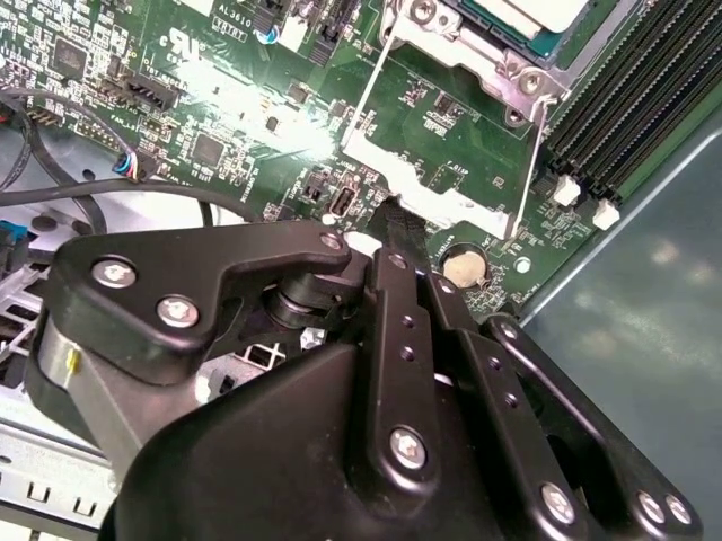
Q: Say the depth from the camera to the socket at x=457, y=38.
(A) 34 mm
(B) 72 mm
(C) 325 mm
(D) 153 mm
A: D
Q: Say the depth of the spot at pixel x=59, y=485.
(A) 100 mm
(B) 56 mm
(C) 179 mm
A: C
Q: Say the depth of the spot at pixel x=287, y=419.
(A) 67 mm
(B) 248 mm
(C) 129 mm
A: A
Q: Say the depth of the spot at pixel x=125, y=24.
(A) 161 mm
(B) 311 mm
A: A
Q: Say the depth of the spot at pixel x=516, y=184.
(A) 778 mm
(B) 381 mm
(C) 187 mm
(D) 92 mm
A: C
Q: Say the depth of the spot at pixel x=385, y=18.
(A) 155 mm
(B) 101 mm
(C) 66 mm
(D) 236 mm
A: A
